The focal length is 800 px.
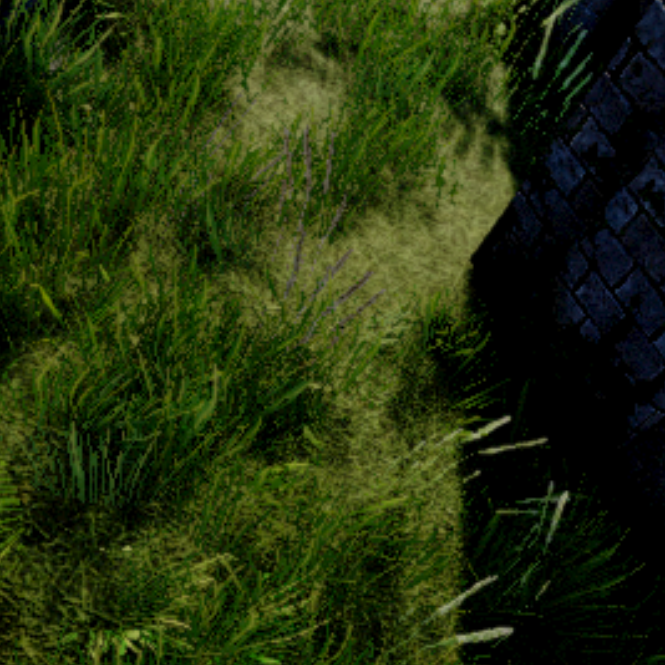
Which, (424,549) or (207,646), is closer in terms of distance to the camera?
(207,646)

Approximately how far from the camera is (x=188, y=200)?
422 centimetres

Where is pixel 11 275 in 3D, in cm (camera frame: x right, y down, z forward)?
(-131, -20, 338)

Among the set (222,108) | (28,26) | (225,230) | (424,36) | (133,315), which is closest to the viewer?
(133,315)

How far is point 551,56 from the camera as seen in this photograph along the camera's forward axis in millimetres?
7170

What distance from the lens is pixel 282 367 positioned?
390 cm

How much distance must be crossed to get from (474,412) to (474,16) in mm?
3766

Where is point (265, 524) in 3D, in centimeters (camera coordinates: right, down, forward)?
(-29, 82, 328)

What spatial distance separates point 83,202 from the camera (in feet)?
13.5

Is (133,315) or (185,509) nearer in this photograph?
(185,509)

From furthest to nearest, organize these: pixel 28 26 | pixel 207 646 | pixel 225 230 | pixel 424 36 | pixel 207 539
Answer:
1. pixel 424 36
2. pixel 28 26
3. pixel 225 230
4. pixel 207 539
5. pixel 207 646

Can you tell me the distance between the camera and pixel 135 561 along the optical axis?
3.07 meters

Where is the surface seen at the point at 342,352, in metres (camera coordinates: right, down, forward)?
(0.05, 0.13, 4.00)

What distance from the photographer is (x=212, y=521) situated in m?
3.32

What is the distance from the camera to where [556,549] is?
3944 millimetres

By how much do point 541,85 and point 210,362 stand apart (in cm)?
461

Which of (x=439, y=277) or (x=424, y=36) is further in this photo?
(x=424, y=36)

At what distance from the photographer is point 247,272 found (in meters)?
4.44

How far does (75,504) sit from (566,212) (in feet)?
9.89

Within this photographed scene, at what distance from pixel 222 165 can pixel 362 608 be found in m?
2.79

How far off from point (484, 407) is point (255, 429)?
62.7 inches

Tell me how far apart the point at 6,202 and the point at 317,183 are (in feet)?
6.30

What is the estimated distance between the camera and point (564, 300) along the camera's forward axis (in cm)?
441
